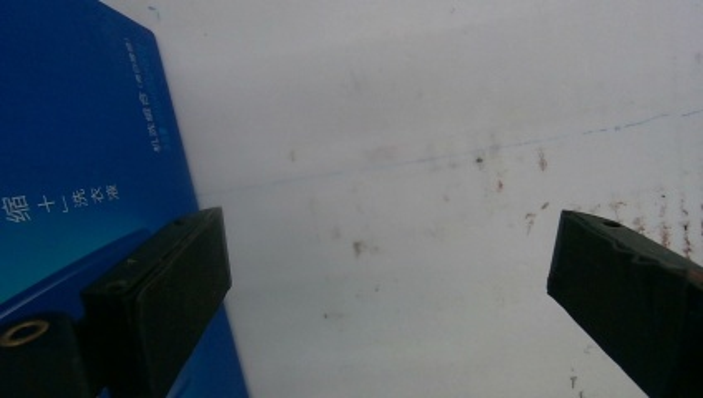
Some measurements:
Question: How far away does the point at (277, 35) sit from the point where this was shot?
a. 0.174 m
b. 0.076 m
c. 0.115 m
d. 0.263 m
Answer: a

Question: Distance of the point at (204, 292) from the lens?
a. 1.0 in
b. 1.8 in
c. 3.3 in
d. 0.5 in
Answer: c

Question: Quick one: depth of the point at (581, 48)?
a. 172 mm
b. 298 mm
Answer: a

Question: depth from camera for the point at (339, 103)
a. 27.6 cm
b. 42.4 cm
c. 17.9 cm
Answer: c

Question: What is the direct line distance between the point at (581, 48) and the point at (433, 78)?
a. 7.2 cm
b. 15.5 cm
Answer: a

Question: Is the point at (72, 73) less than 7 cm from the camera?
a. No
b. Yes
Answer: a

